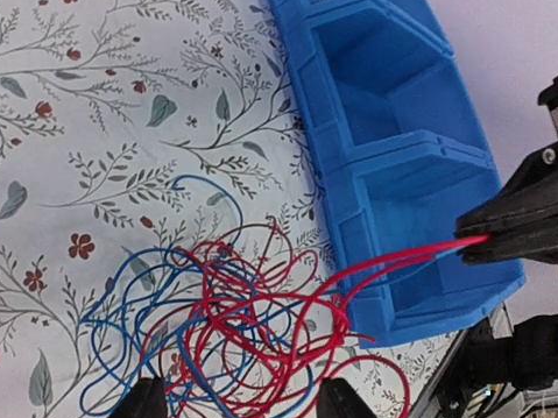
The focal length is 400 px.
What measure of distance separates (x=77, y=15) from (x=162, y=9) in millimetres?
84

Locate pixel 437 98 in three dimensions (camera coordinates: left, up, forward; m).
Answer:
(-0.210, 0.142, 0.480)

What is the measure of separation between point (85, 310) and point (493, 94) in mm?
623

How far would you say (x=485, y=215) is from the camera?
0.321ft

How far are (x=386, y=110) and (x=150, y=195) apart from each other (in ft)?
1.214

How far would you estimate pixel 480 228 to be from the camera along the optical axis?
97 millimetres

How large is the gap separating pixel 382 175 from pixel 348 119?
13.5 centimetres

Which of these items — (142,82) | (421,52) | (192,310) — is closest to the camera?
(192,310)

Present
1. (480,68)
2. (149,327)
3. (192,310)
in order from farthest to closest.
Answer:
(480,68) > (192,310) > (149,327)

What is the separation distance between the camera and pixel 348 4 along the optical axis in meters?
0.342

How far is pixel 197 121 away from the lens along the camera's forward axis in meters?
0.301

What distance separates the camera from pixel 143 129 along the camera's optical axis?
0.874 ft

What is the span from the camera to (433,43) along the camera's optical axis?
432mm

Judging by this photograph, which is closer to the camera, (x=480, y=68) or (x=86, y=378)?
(x=86, y=378)

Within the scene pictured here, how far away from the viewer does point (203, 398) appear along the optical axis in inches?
9.22

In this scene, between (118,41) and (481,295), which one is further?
(481,295)

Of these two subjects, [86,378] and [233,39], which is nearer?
[86,378]

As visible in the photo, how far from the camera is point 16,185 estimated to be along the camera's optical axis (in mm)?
196

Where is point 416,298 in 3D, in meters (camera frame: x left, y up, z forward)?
(-0.159, -0.103, 0.433)

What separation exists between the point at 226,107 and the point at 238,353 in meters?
0.198

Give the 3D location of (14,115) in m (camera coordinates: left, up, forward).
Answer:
(0.164, 0.058, 0.204)

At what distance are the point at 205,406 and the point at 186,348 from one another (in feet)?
0.145

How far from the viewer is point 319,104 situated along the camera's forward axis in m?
0.348
